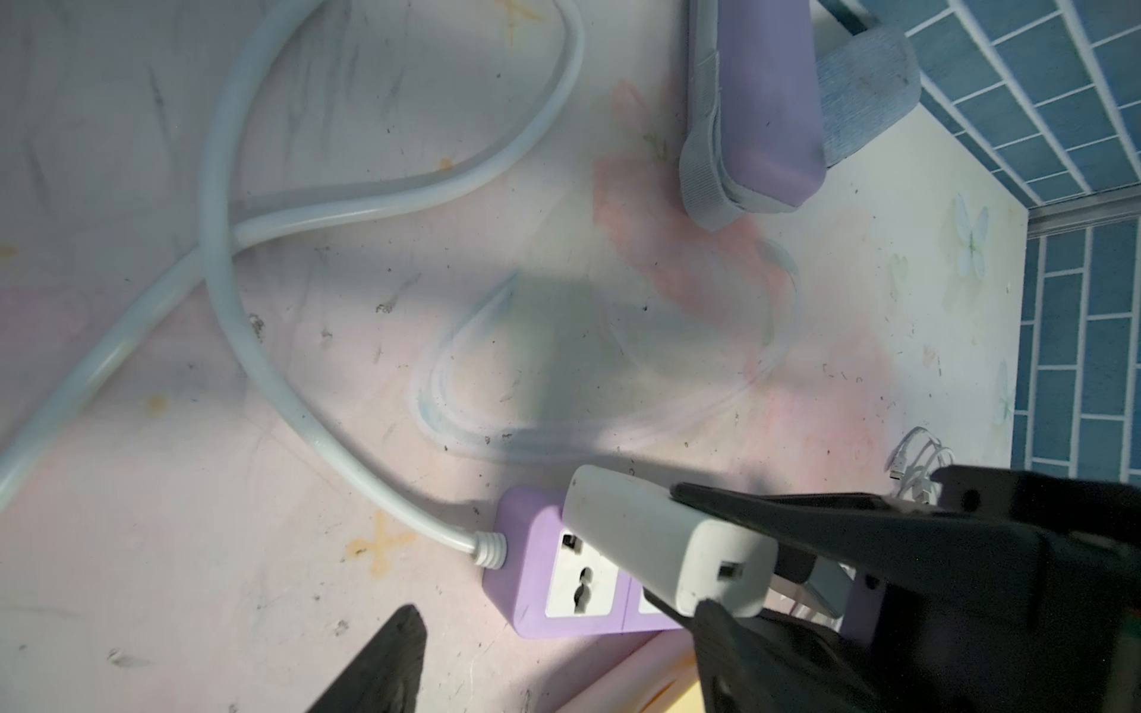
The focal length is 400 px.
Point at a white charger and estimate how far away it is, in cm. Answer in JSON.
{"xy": [695, 558], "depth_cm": 11.8}
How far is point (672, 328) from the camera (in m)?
0.224
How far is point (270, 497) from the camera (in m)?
0.136
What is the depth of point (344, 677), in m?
0.070
